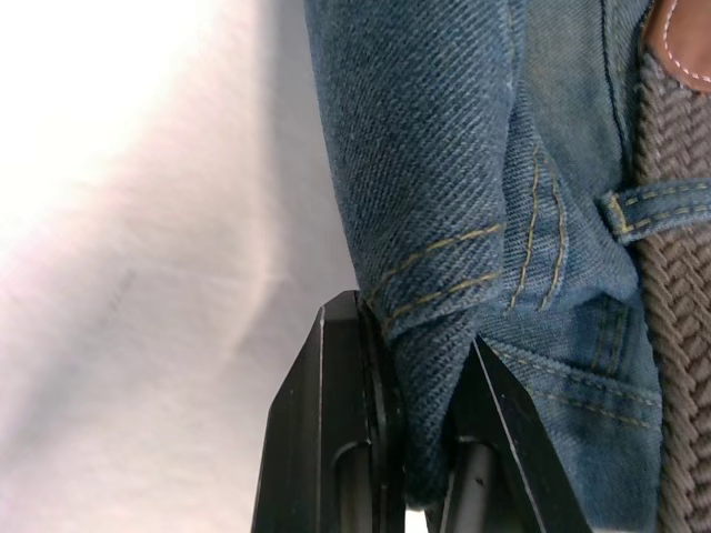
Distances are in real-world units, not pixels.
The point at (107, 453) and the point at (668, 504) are 139mm apart.
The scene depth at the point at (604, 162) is 123mm.
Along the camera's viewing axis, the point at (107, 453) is 98mm out.
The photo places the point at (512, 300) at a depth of 101mm.
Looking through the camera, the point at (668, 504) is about 111mm away.
